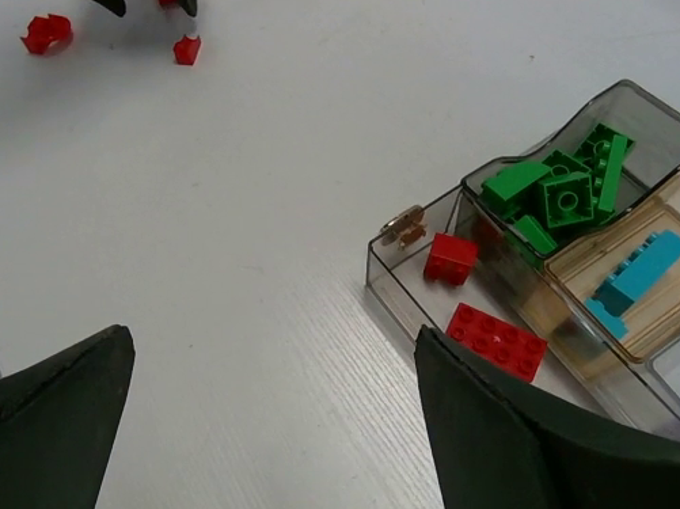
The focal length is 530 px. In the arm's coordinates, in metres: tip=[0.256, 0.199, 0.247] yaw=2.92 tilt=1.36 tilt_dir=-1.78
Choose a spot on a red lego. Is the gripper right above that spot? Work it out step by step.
Red lego: at (502, 344)
Spot straight below the gripper: (309, 461)
Gap right in the picture ≈ 0.132 m
Gap up in the picture ≈ 0.072 m
Picture right, in the arm's axes = (cos(yaw), sin(yaw)) = (cos(2.92), sin(2.92)) = (-0.976, 0.220)
Picture up, in the arm's axes = (-sin(yaw), cos(yaw)) = (-0.220, -0.976)
Move = gap right × picture right + gap up × picture up = 0.132 × (-0.976, 0.220) + 0.072 × (-0.220, -0.976) = (-0.145, -0.041) m
New position = tip + move = (0.256, 0.199) + (-0.145, -0.041) = (0.111, 0.158) m
Length of the move = √((-0.145)² + (-0.041)²) = 0.151 m
Lined up (within 0.02 m)? 0.151 ≥ 0.02, so no
